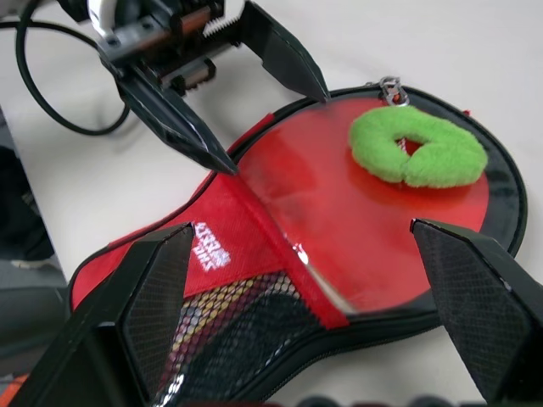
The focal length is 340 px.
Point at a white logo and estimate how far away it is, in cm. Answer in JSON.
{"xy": [212, 247], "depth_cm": 19.1}
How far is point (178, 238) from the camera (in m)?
0.090
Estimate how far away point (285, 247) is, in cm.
19.0
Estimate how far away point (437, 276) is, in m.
0.091
